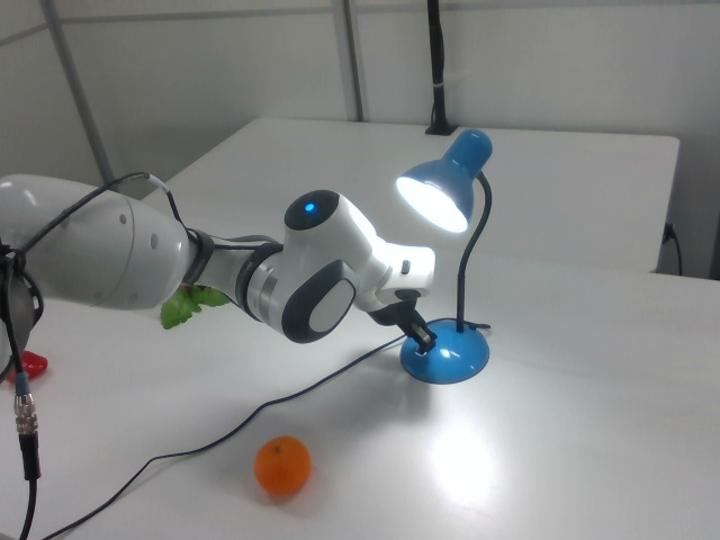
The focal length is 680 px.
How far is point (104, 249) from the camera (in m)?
0.593
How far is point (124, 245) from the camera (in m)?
0.605
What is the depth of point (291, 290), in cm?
78.1
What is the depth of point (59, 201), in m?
0.573
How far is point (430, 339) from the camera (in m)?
0.949
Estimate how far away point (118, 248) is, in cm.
60.2
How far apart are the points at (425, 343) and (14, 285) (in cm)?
56.2
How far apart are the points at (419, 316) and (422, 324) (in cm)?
2.2
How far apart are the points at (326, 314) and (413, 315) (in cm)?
18.3
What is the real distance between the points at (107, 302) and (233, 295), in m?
0.244
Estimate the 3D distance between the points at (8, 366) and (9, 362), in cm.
0.4
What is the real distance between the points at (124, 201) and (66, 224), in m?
0.067
